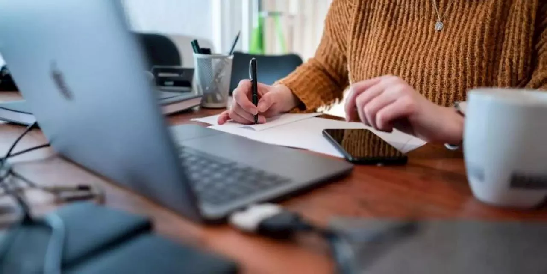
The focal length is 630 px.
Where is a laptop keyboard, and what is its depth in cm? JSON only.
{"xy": [224, 177], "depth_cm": 82.8}
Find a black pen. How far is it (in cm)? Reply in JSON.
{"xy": [254, 84], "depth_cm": 124.8}
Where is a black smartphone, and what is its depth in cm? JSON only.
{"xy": [364, 147], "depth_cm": 99.9}
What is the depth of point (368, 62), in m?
1.416
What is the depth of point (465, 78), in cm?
127.3
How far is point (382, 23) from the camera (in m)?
1.406
